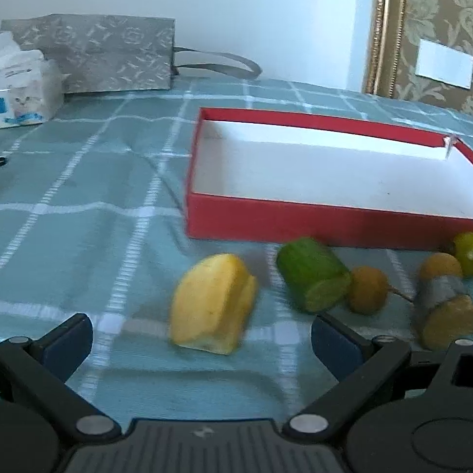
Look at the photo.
Question: If the yellow fruit chunk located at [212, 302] slid into the tissue pack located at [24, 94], which way would the tissue pack get knocked from the camera's view, right or left?
Answer: left

Question: Suppose a detector swapped the horizontal pixel positions of the tissue pack and the yellow fruit chunk, with x growing rightward. Would the x-value it gives the yellow fruit chunk be too large or too small?
Answer: too small

Question: Would the yellow fruit chunk need a longer hook than the tissue pack to pull it in to the camera?
Answer: no

